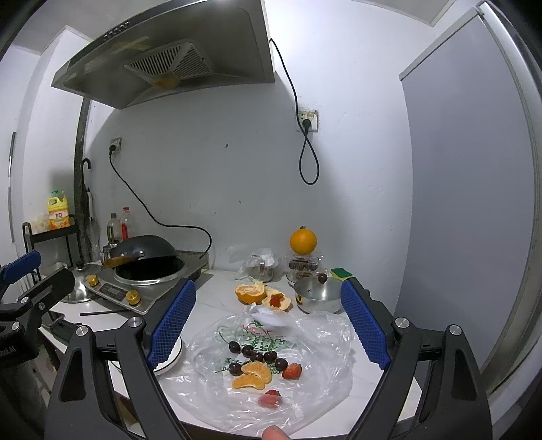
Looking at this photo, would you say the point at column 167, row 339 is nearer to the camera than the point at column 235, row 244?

Yes

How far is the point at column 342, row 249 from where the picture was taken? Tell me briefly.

Estimated at 83.7cm.

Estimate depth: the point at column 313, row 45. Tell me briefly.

It's 71.6cm away.

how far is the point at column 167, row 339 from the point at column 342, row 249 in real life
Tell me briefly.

Roughly 84.6cm.

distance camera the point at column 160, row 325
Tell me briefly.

Roughly 7.1cm from the viewpoint.

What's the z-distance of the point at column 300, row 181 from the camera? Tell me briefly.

That's 81.7cm.

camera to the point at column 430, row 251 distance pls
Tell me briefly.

The point at column 430, row 251 sits about 47.2cm away.

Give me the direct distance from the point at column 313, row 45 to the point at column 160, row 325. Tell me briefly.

roughly 113.0cm

